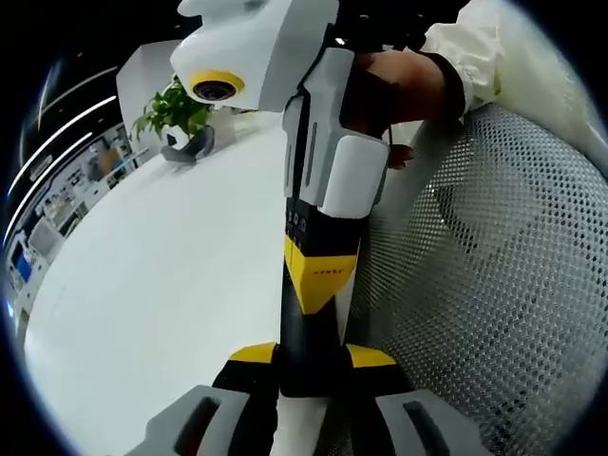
Give me the range from the camera to the white table at pixel (161,285). I need it in meters. Answer: 0.169 meters
Is the separation between the remote control at pixel (309,323) and the camera under 0.07 meters? Answer yes or no. Answer: no
Along the viewing direction, how far away is the surface at (176,194) in meters? Answer: 0.325 meters
How far does the surface at (220,222) sit from the remote control at pixel (309,323) in meters? Answer: 0.187 meters
Work out how far the surface at (414,303) is from the camera's viewpoint. I need it in meters. Answer: 0.114 meters
